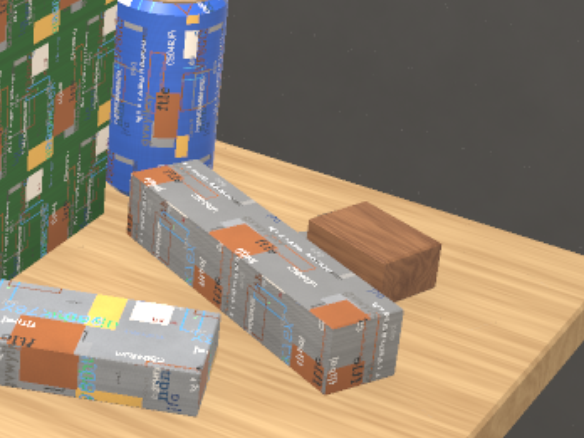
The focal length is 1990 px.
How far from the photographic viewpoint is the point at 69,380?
95.4 centimetres

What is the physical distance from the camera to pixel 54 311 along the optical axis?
98.0 centimetres

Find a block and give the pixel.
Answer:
(378,249)

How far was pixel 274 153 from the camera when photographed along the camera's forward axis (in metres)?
1.657

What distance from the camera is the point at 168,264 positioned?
1.082 m

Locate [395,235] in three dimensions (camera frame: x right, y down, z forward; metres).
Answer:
(0.056, 0.009, 1.083)

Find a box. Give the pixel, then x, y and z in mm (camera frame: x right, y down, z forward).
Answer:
(94, 348), at (-95, 62, 953)

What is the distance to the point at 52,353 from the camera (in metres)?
0.948

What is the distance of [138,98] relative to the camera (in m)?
1.121

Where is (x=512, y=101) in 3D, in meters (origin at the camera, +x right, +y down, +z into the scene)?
(0.169, -0.090, 1.538)

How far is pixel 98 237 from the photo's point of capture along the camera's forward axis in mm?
1108

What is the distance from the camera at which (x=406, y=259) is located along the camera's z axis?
106.6 centimetres
